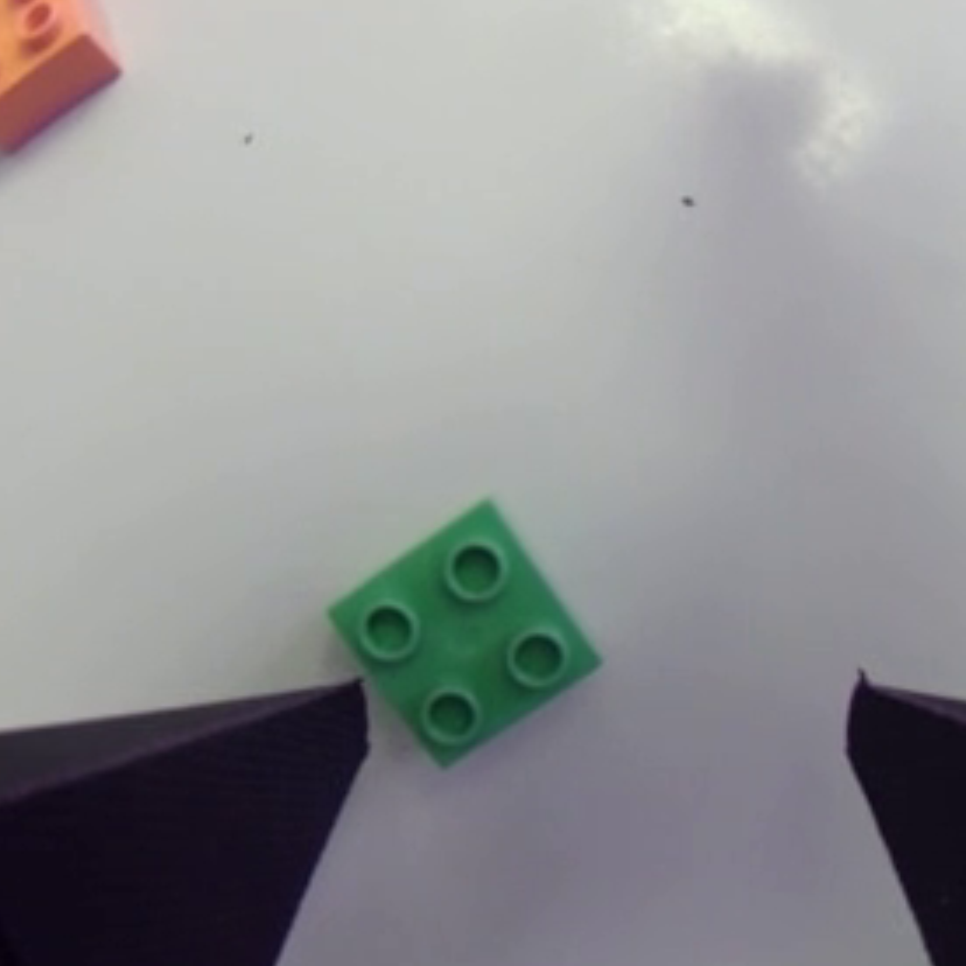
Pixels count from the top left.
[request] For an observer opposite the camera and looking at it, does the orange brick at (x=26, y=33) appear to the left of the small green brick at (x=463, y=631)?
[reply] no
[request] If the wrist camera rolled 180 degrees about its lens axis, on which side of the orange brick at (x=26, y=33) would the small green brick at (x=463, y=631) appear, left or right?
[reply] left
